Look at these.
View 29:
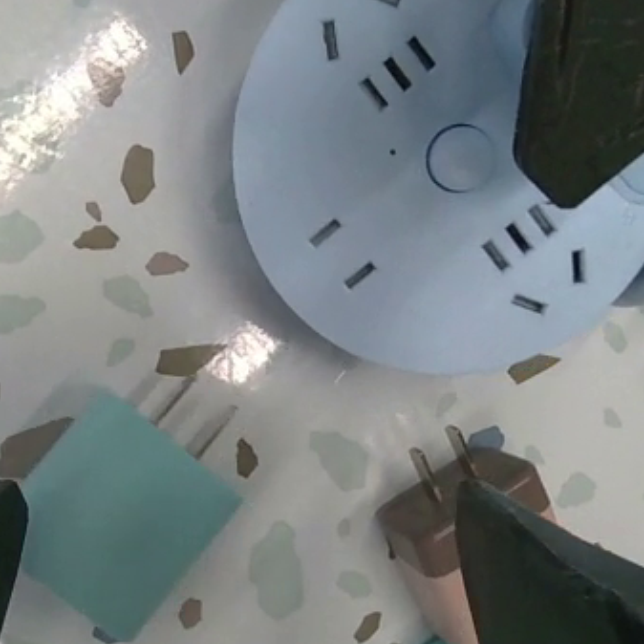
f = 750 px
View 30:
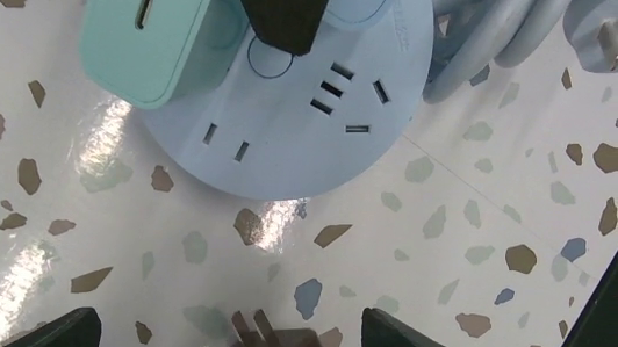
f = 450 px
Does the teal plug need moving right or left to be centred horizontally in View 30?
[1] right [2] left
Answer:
[1] right
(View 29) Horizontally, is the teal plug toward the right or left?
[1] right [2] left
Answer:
[2] left
